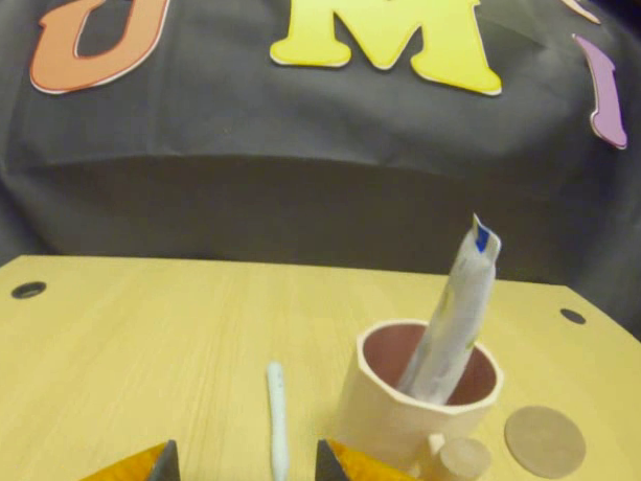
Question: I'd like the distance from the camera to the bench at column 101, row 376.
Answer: Approx. 8.2 inches

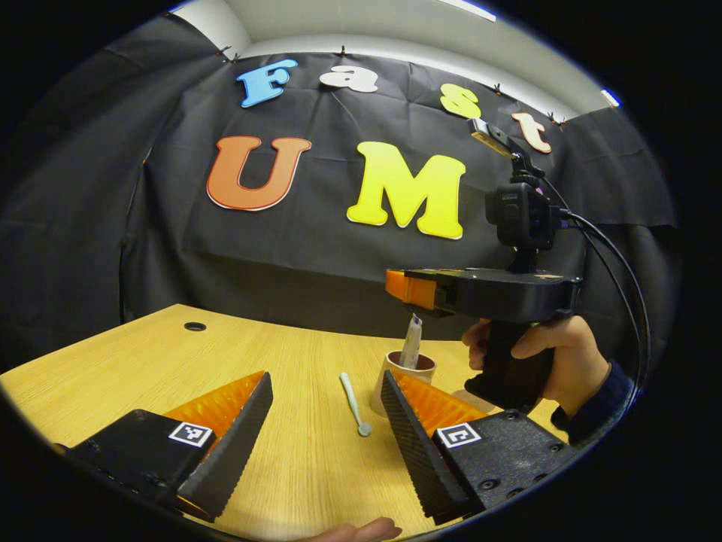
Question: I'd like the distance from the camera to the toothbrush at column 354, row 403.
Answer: Approx. 11.7 inches

